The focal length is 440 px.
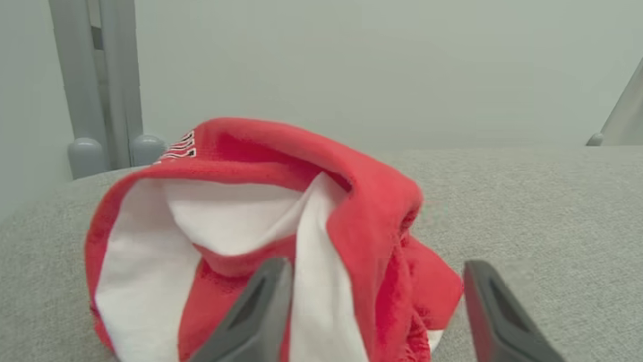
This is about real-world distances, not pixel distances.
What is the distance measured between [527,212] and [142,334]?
28.7cm

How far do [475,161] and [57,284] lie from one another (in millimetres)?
338

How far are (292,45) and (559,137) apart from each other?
638 mm

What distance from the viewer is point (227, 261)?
0.482ft

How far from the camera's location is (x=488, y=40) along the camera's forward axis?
2.342 ft

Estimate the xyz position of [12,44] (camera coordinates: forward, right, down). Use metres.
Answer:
(0.493, -0.318, -0.139)

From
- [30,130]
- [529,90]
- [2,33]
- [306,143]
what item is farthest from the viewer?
[529,90]

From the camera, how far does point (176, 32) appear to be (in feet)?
1.80

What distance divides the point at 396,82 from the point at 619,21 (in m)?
0.47

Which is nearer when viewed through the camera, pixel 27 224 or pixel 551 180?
pixel 27 224

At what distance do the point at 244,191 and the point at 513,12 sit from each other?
69.2cm

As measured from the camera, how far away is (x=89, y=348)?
0.20 metres

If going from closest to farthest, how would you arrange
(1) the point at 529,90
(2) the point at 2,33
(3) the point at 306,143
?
1. (3) the point at 306,143
2. (2) the point at 2,33
3. (1) the point at 529,90

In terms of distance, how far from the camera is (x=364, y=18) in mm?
620

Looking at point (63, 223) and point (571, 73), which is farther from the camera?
point (571, 73)

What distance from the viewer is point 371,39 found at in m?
0.64

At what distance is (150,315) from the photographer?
161 millimetres

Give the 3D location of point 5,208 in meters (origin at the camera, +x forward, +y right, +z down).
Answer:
(0.574, -0.393, 0.036)

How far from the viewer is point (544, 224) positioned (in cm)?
32.1

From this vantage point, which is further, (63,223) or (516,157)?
(516,157)

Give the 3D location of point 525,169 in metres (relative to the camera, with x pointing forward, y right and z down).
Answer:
(0.406, 0.194, -0.011)

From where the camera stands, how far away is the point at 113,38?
53.0cm

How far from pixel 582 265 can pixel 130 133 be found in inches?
20.85
